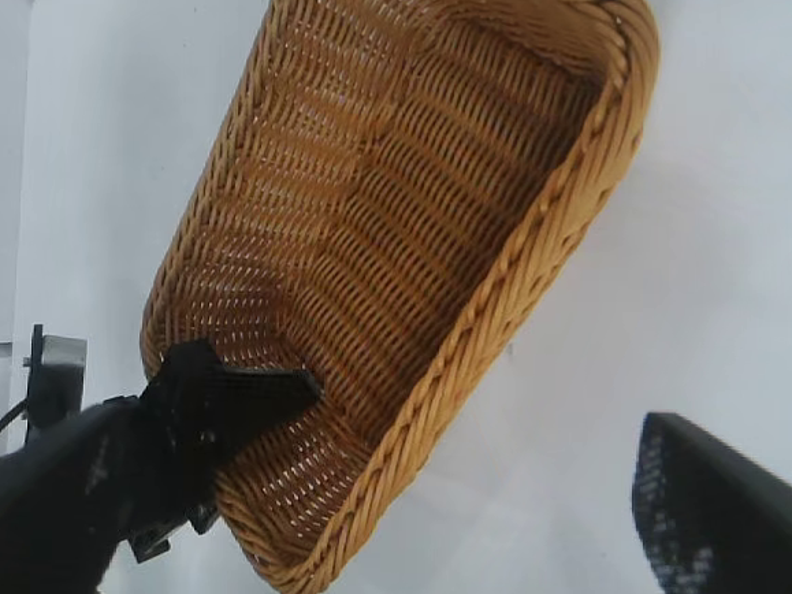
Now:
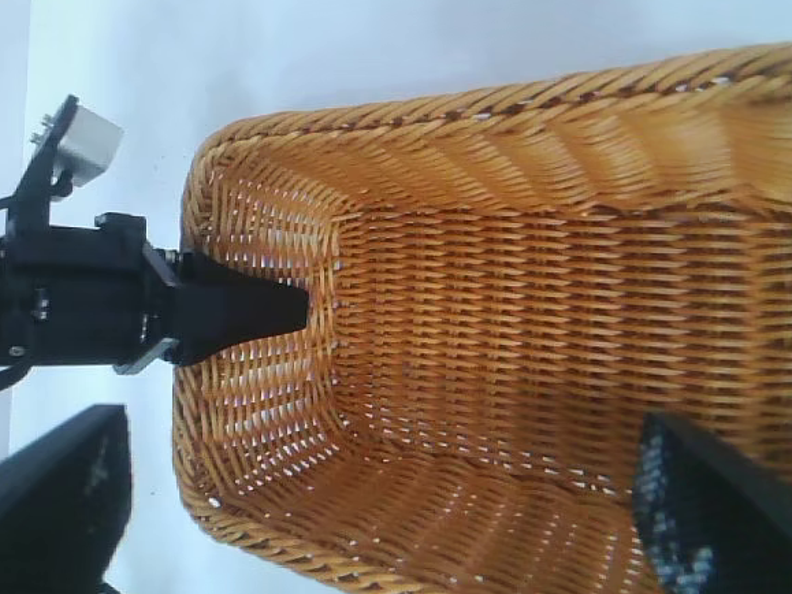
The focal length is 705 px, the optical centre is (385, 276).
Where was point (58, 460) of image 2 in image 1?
on the gripper
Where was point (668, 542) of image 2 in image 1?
on the gripper
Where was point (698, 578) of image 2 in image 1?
on the gripper
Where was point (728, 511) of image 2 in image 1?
on the gripper
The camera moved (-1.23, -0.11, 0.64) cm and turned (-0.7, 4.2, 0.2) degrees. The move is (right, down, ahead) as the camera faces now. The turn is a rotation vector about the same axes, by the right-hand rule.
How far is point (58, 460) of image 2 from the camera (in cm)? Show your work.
In image 1: it moves with the camera, so can't triangulate
Depth by eye ≈ 9.7 cm
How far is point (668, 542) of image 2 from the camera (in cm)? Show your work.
In image 1: it moves with the camera, so can't triangulate
Depth by eye ≈ 11.2 cm
